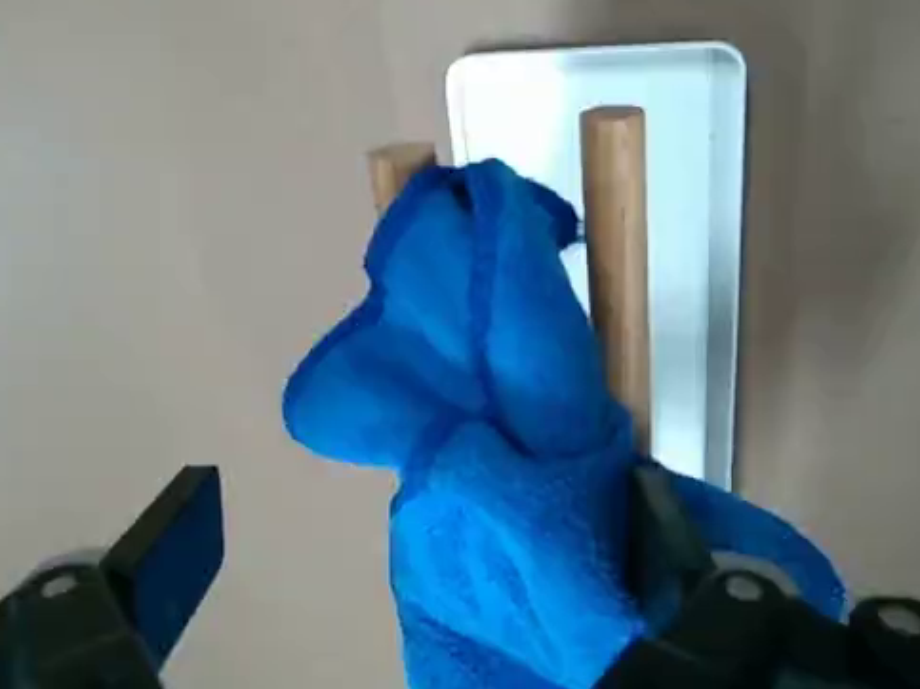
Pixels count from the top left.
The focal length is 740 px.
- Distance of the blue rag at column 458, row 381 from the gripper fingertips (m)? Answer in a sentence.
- Measured at the fingertips, my distance to the blue rag at column 458, row 381 is 0.032 metres.
